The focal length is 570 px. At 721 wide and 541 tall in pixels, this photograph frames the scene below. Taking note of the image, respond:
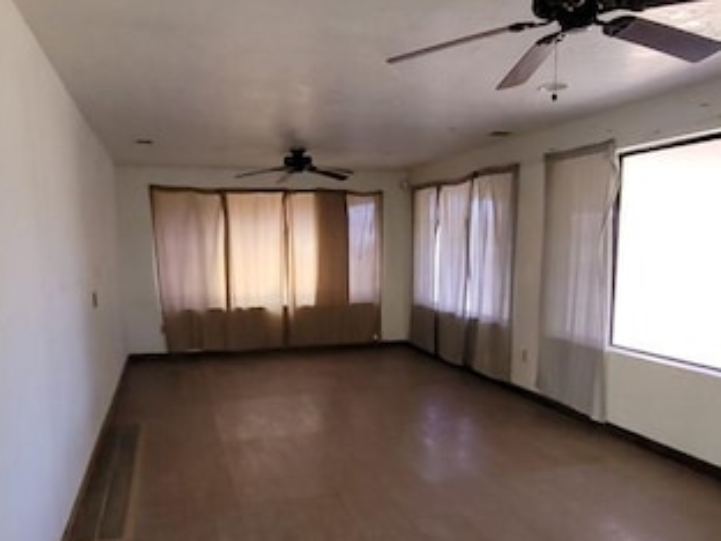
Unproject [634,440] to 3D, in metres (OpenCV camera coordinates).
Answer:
(1.93, 1.25, 4.15)

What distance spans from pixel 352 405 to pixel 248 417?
95 cm

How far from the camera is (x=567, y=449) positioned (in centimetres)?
406

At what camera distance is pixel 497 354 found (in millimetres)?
5671

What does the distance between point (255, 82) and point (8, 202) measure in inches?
68.7

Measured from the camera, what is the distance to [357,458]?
3783mm

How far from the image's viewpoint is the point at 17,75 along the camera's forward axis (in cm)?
224

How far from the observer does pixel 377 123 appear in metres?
4.76

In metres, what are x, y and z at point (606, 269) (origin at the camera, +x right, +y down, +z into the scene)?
(1.79, 0.03, 4.42)

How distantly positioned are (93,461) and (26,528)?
1.75m

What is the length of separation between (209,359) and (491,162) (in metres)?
3.89

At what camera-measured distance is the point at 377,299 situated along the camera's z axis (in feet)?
25.2

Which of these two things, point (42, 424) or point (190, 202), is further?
point (190, 202)

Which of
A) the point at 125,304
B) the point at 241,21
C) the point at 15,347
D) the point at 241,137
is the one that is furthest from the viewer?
the point at 125,304

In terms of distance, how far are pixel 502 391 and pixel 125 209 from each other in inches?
184

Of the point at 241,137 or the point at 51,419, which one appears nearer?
the point at 51,419

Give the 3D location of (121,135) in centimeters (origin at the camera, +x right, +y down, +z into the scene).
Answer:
(-206, -112, 487)

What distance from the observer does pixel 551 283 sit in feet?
16.4

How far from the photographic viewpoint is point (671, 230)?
14.0ft

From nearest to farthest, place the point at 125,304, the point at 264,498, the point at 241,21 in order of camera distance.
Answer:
1. the point at 241,21
2. the point at 264,498
3. the point at 125,304

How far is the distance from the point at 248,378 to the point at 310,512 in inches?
124

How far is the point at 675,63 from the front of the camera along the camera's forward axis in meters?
3.38

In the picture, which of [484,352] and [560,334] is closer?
[560,334]
